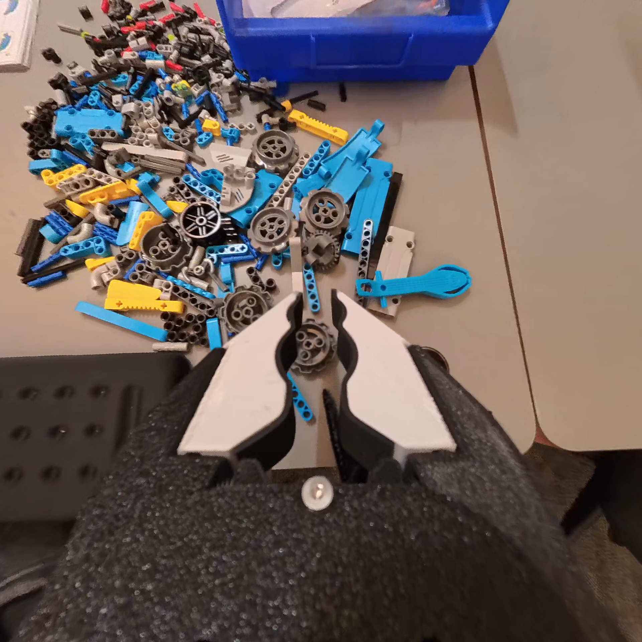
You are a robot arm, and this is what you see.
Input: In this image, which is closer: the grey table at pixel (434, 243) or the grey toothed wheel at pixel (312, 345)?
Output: the grey toothed wheel
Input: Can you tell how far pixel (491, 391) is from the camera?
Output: 200mm
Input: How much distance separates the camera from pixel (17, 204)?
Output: 219mm
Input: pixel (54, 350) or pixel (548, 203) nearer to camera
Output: pixel (54, 350)
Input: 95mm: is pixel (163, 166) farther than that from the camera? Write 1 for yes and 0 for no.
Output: 1
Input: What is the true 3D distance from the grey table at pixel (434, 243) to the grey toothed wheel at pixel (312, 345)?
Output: 134mm
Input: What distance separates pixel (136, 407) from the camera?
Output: 173mm
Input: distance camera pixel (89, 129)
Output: 227mm
